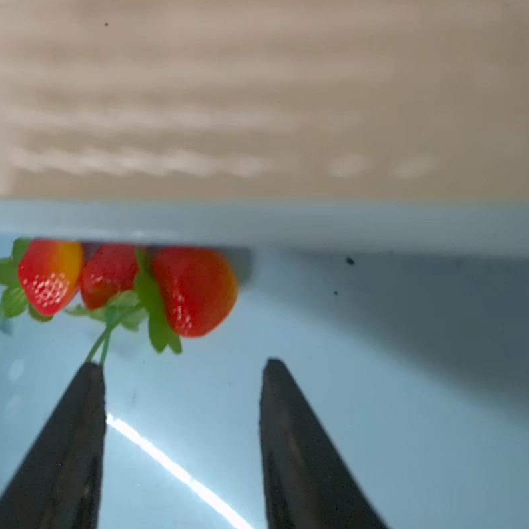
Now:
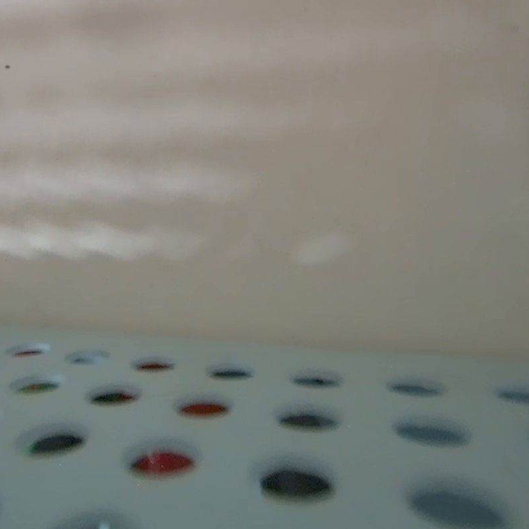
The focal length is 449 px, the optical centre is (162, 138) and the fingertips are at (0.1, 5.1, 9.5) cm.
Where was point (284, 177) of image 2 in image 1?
[331, 115]
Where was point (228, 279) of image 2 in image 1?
[284, 189]
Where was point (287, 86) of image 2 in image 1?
[336, 48]
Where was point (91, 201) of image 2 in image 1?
[175, 132]
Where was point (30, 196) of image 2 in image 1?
[125, 128]
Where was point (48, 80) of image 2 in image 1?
[141, 39]
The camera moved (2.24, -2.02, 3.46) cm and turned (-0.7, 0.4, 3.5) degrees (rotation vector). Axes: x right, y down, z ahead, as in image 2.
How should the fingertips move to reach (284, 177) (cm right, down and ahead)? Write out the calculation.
Match in image 1: (331, 115)
Lens distortion: small
Without the rotation = (331, 115) rotated by (0.7, -0.4, -3.5) degrees = (326, 99)
Disparity in y = 99 − 177 = -78 px
Pixels from centre = 99 − 138 = -39 px
Depth = (focal length × move down − pixels from centre × move ahead) ÷ disparity = (449 × (-2.02) − (-39) × 3.46) ÷ (-78) = (-906.98 − (-134.94)) ÷ (-78) = -772.04 ÷ (-78) = 9.9 cm
Right of the camera = (x − centre x) × depth ÷ focal length = (284 − 162) × 9.9 ÷ 449 = 2.7 cm
Down from the camera = (y − centre y) × depth ÷ focal length = (177 − 138) × 9.9 ÷ 449 = 0.9 cm
From the fingertips = (right, down, depth) − fingertips = (2.7, 0.9, 9.9) − (0.1, 5.1, 9.5) = (2.6, -4.2, 0.4) cm
Between the fingers? no
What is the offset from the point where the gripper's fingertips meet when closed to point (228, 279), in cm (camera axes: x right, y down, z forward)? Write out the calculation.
Match in image 1: (284, 189)
Lens distortion: small
Without the rotation = (284, 189) rotated by (0.7, -0.4, -3.5) degrees = (283, 176)
Disparity in y = 176 − 279 = -103 px
Pixels from centre = 176 − 138 = 38 px
Depth = (focal length × move down − pixels from centre × move ahead) ÷ disparity = (449 × (-2.02) − 38 × 3.46) ÷ (-103) = (-906.98 − 131.48) ÷ (-103) = -1038.46 ÷ (-103) = 10.1 cm
Right of the camera ≈ 1.5 cm
Down from the camera ≈ 3.0 cm
From the fingertips = (right, down, depth) − fingertips = (1.5, 3.0, 10.1) − (0.1, 5.1, 9.5) = (1.4, -2.1, 0.6) cm
Between the fingers? maybe
